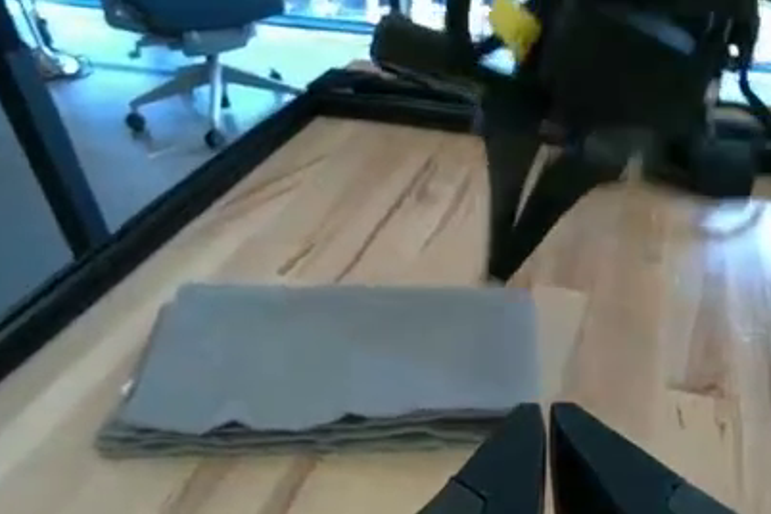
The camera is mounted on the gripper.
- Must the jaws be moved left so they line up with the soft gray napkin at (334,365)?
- Yes
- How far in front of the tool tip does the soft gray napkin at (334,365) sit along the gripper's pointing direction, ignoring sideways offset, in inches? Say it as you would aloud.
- Ten inches
